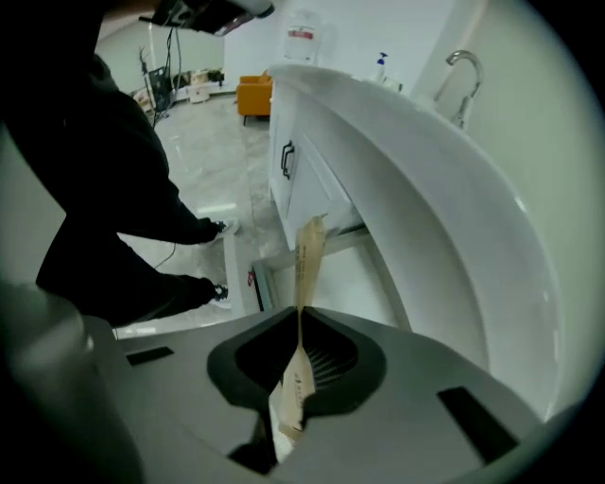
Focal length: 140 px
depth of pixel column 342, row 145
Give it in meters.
0.187 m
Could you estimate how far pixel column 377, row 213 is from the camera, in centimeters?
16.4 cm
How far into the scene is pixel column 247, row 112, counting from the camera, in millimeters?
1404 mm
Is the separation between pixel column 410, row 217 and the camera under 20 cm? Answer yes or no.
yes
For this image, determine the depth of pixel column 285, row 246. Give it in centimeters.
85.8 cm
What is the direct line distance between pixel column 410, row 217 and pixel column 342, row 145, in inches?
5.8 in
